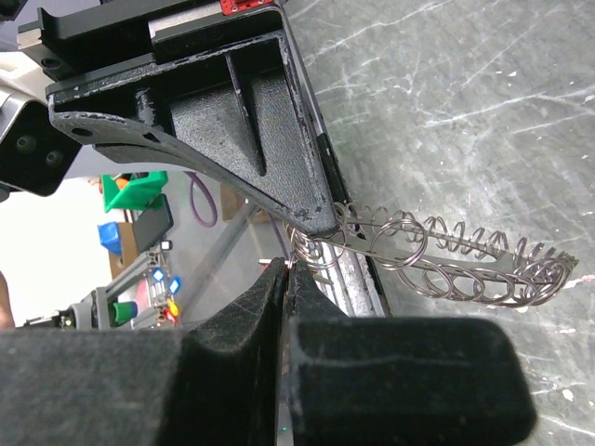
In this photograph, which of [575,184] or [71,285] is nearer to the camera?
[575,184]

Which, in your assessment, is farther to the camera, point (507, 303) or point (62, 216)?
point (62, 216)

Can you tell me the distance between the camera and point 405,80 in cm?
41.8

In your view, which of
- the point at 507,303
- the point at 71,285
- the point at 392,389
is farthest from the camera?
the point at 71,285

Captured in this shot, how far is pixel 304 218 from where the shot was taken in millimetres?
143

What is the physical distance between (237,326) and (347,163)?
0.407 m

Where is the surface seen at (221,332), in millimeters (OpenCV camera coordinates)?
(-17, 23, 76)

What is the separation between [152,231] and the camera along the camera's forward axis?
2.622 ft

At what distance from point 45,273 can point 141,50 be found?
2721 mm

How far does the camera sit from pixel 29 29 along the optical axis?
5.09 inches

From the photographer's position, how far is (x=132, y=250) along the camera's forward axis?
2505 mm

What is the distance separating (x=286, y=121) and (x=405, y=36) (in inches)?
13.57

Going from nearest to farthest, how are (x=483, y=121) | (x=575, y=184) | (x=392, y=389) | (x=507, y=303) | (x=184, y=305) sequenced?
(x=392, y=389)
(x=575, y=184)
(x=507, y=303)
(x=483, y=121)
(x=184, y=305)

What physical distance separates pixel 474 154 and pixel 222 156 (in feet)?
0.975

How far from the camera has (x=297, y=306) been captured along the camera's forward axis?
0.311 ft

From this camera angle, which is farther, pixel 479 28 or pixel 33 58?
pixel 479 28

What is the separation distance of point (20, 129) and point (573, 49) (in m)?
0.403

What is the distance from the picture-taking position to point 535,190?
1.066 ft

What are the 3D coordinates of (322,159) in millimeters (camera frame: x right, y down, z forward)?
(24, -82, 495)

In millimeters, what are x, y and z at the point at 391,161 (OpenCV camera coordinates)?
(102, -69, 425)

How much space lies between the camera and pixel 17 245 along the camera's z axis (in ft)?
7.514

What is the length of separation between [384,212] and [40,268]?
2616mm

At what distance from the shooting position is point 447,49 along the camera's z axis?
38.5cm
